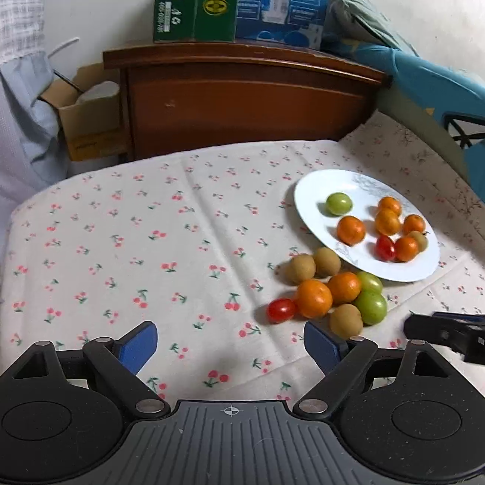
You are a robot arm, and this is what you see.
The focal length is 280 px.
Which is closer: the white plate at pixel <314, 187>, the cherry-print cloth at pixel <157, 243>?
the cherry-print cloth
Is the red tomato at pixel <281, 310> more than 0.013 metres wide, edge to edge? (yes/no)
yes
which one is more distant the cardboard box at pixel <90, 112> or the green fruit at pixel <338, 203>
the cardboard box
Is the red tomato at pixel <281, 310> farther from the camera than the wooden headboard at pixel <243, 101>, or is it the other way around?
the wooden headboard
